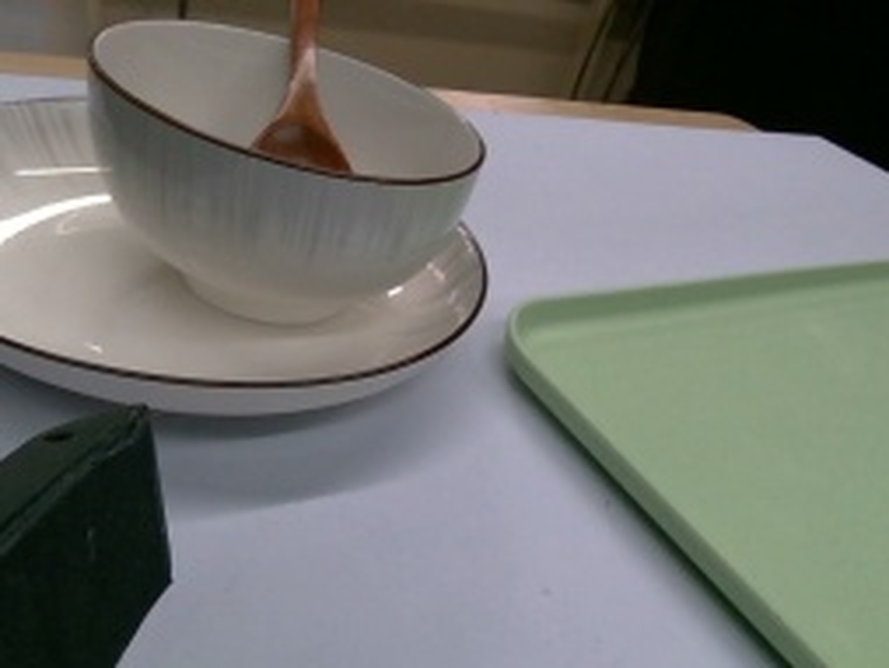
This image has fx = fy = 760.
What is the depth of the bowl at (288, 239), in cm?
20.1
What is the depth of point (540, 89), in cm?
187.5
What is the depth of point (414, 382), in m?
0.26
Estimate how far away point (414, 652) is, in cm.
17.6
